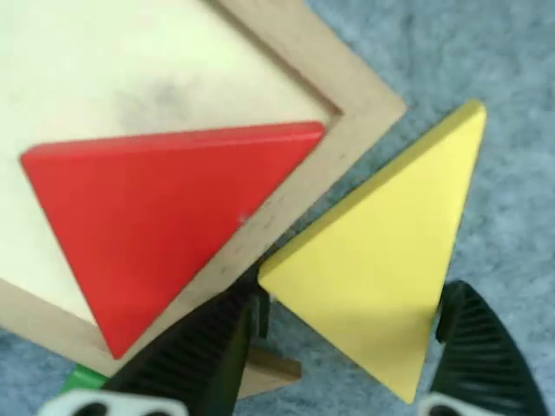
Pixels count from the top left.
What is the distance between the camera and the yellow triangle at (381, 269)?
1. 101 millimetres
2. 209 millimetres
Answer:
1.
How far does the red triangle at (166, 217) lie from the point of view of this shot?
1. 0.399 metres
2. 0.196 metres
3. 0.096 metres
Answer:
3.
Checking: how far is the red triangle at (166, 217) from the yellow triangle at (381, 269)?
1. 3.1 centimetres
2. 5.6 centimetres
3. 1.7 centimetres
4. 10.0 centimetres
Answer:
2.
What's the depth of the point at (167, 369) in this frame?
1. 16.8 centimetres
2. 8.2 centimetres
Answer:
2.
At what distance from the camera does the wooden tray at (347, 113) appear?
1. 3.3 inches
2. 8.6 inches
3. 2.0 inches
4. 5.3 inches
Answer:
1.
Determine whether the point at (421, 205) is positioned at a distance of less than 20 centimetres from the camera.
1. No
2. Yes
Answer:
2.
